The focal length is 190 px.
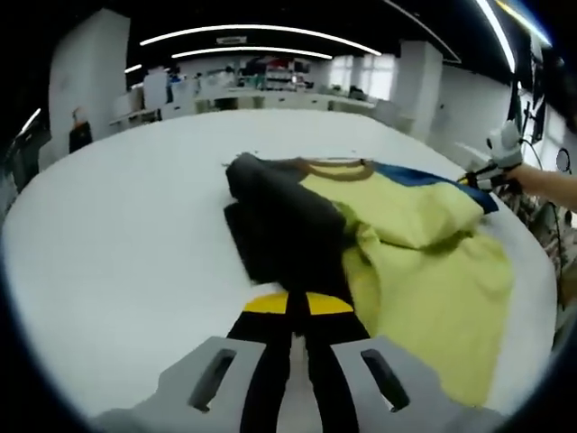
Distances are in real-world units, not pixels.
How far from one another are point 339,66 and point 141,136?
6.709 metres

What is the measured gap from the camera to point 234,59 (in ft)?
14.842

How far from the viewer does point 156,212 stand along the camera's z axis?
16.9 cm

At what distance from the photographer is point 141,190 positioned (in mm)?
199

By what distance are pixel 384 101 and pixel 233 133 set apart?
219.6 centimetres

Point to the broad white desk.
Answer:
[117, 234]

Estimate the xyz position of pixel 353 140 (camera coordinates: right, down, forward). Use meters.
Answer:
(0.146, -0.180, 0.445)

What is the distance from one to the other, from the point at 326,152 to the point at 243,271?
0.921ft

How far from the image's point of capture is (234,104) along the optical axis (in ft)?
13.365

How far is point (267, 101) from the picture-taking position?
1854 millimetres

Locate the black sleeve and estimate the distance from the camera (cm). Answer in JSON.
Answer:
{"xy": [288, 238], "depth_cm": 12.8}

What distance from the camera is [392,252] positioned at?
153 mm

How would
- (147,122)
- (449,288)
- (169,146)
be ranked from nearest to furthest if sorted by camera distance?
(449,288) → (169,146) → (147,122)

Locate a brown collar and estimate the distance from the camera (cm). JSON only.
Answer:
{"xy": [341, 171], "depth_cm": 27.0}

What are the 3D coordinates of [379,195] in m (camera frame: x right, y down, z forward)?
(0.106, -0.021, 0.229)

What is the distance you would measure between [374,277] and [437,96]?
502.1 cm

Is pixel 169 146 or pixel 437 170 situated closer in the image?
pixel 169 146

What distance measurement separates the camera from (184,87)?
1.459m

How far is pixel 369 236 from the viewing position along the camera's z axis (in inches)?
5.73

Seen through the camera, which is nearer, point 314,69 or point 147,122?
point 147,122
